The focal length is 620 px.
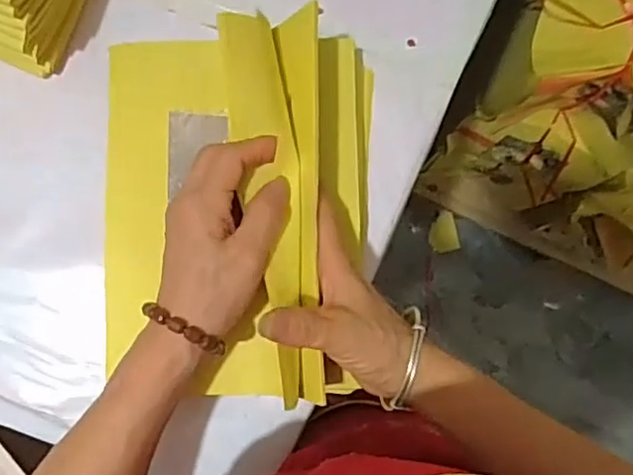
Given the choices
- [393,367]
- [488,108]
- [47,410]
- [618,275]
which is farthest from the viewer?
[618,275]

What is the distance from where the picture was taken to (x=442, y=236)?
1381mm

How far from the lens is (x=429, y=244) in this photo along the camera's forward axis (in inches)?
53.09

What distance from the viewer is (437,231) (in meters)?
1.384

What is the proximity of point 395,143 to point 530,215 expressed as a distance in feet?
2.884

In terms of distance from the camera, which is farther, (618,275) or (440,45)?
(618,275)

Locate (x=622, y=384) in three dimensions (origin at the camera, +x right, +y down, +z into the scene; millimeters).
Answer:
(638, 312, 1378)

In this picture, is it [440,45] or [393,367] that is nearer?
[393,367]

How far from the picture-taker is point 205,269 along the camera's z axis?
318 millimetres

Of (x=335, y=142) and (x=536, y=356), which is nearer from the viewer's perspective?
(x=335, y=142)

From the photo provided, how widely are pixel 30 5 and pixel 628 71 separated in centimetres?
68.0

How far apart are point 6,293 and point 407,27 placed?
344 millimetres

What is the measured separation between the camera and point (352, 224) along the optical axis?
40.7 cm

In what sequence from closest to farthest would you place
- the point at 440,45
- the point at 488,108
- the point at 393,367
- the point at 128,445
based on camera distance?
the point at 128,445, the point at 393,367, the point at 440,45, the point at 488,108

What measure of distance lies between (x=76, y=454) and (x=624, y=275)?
1217mm

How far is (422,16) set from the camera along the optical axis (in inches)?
18.24

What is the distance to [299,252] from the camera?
0.366 metres

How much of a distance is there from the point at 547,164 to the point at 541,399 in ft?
2.060

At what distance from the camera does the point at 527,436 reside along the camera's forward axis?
1.072 feet

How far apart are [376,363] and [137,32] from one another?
29.6 cm

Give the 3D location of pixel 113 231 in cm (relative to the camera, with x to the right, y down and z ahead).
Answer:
(-12.8, -0.4, 38.0)

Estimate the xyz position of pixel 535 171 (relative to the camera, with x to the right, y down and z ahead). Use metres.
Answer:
(0.339, -0.102, 1.030)

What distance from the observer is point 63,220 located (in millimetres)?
437
